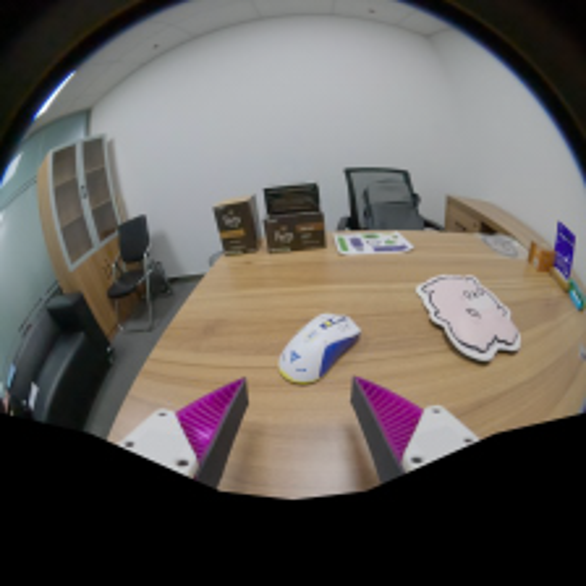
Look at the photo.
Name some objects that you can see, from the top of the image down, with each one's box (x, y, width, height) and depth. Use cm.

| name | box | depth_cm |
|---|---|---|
| black chair | [337, 167, 105, 63] | 112.1 |
| brown cardboard box | [215, 196, 47, 58] | 55.8 |
| brown cardboard box | [264, 212, 63, 42] | 55.3 |
| black chair | [107, 215, 66, 117] | 159.3 |
| colorful paper sheet | [335, 233, 78, 21] | 59.5 |
| pink cartoon mouse pad | [416, 275, 105, 86] | 26.6 |
| white and blue computer mouse | [280, 314, 81, 71] | 26.9 |

